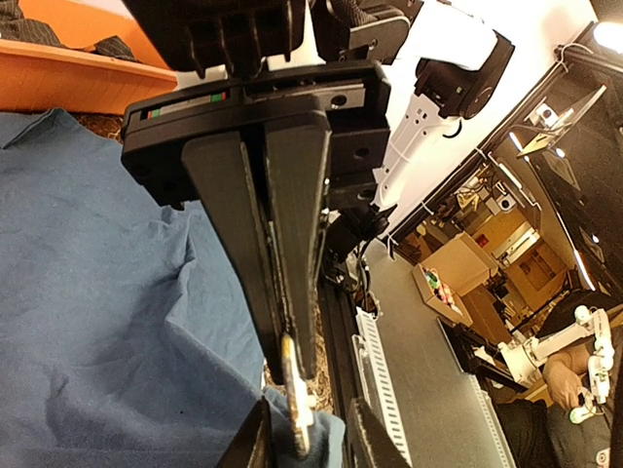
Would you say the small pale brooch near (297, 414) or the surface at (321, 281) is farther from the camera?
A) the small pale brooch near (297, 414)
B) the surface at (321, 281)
B) the surface at (321, 281)
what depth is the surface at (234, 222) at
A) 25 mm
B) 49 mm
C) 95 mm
C) 95 mm
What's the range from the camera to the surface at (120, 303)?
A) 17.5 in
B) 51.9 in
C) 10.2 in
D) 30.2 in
C) 10.2 in
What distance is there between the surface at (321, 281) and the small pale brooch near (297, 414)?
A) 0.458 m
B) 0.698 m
A) 0.458 m
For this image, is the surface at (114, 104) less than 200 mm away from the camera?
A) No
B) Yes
A) No
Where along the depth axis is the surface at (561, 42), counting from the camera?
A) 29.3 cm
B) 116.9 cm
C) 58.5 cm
C) 58.5 cm
